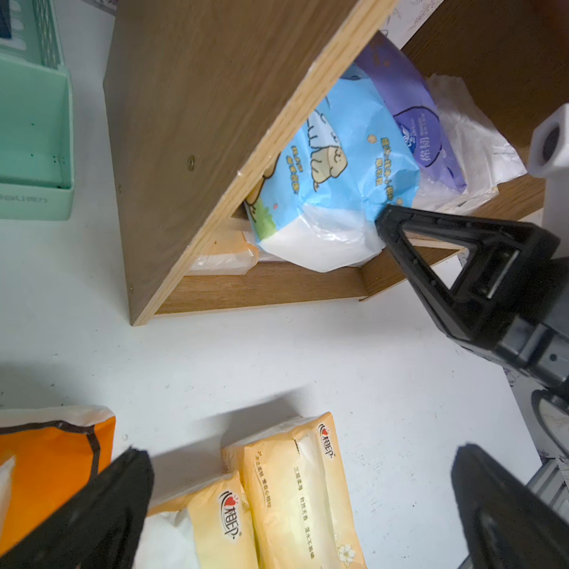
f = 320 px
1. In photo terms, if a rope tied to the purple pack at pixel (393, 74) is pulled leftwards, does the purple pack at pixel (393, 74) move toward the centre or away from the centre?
toward the centre
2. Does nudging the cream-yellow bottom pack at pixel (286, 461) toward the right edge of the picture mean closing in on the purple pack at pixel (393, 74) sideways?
yes
